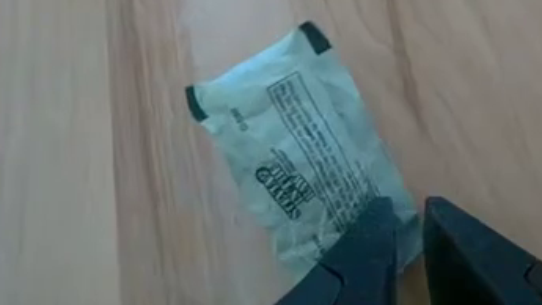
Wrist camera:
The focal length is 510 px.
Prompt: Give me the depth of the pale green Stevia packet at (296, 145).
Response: 0.103 m

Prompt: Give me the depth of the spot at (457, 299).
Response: 0.078 m

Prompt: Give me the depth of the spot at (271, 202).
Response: 0.103 m

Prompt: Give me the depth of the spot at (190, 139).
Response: 0.115 m

